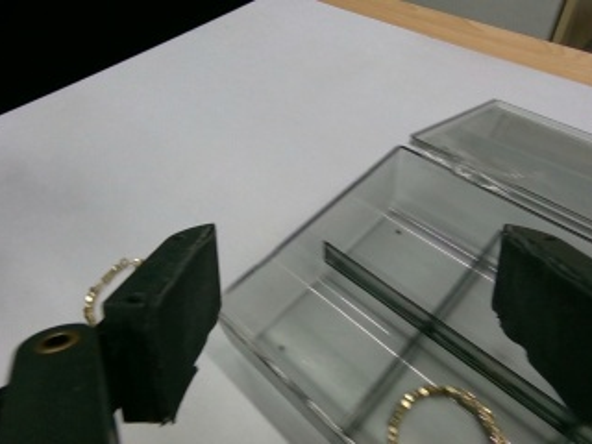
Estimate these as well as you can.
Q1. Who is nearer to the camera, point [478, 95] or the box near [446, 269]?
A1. box near [446, 269]

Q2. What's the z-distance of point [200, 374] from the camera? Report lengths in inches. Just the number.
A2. 7.2

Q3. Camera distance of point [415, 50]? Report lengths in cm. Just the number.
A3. 35.0

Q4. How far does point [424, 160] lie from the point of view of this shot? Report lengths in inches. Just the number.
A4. 7.6

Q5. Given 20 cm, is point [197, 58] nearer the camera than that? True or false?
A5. false

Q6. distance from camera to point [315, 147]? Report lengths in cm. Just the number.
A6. 27.7

